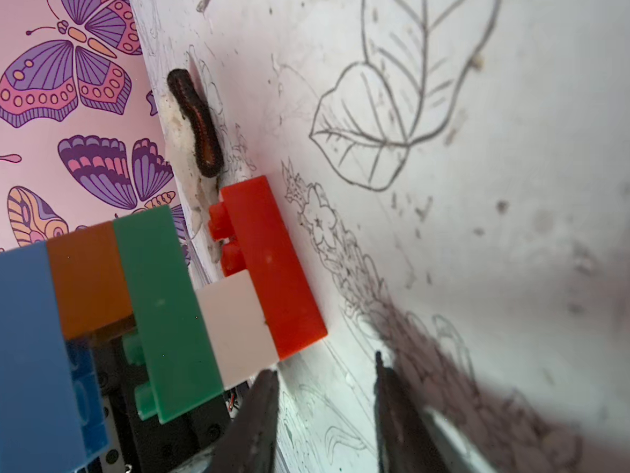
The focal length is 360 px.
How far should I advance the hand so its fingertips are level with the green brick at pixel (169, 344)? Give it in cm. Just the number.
1.7

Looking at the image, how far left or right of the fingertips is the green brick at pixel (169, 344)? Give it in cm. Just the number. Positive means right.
-4.8

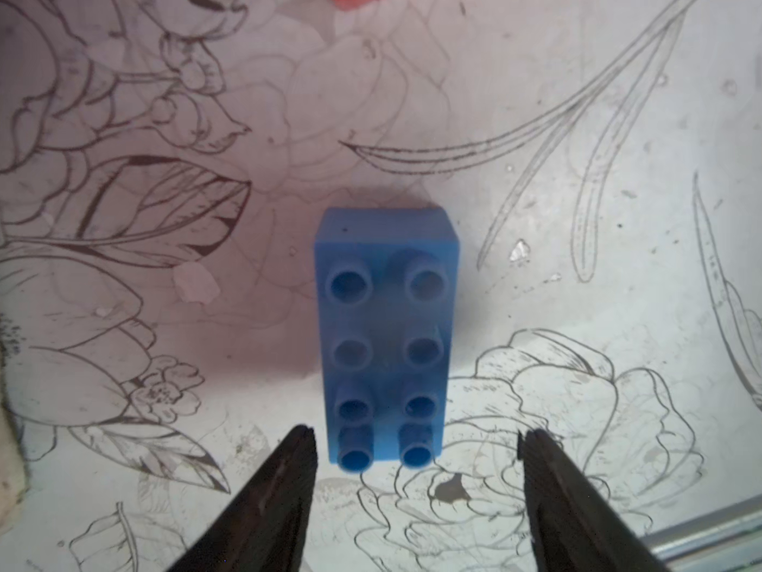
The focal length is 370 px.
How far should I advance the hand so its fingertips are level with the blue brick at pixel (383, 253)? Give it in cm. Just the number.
0.6

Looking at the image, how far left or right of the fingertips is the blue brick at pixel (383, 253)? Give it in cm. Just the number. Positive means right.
-0.9

